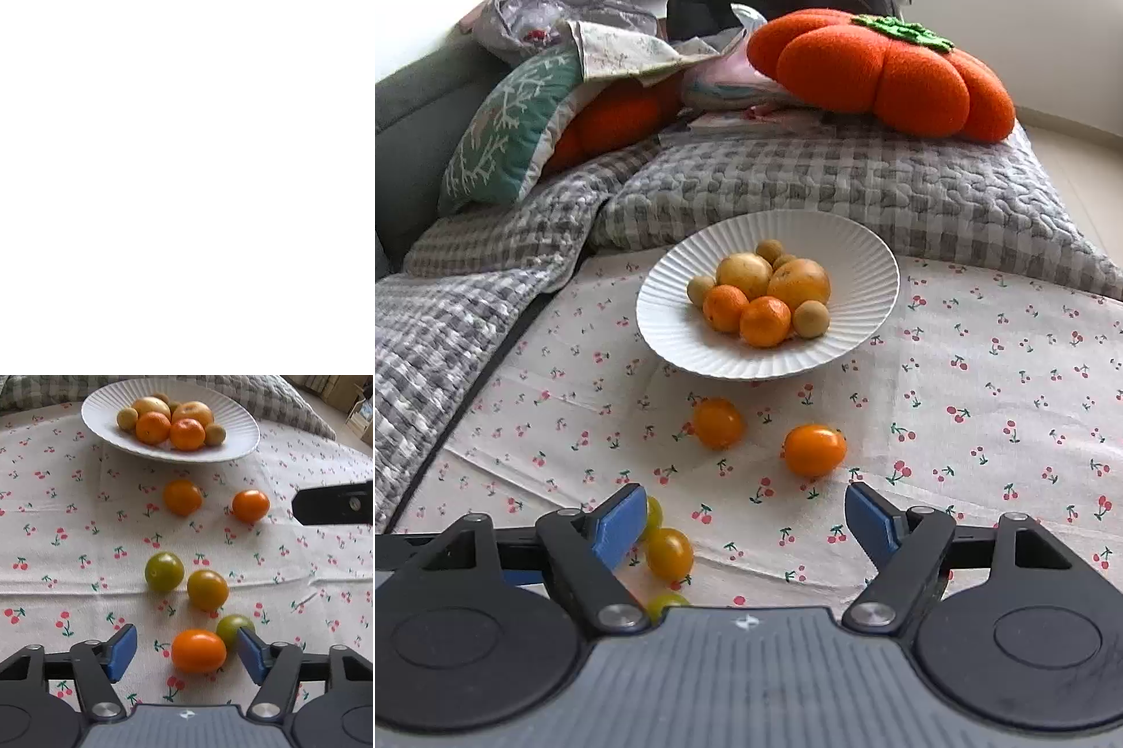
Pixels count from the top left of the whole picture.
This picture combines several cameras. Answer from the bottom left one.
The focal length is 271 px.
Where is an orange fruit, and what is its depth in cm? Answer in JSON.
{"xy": [198, 650], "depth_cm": 16.3}
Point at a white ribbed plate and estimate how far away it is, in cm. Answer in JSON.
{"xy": [231, 430], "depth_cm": 30.5}
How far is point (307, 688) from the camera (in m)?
0.186
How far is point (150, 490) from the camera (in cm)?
25.9
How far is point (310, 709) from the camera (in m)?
0.058
